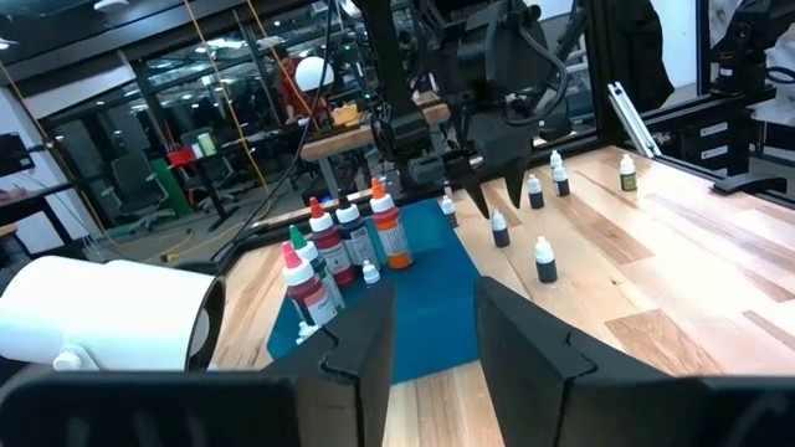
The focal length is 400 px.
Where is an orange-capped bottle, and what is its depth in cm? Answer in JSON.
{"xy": [393, 237], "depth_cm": 49.8}
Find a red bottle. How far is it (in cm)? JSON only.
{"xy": [327, 237], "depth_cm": 48.1}
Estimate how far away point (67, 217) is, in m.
3.469
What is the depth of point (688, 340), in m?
0.297
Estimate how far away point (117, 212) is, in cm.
391.8
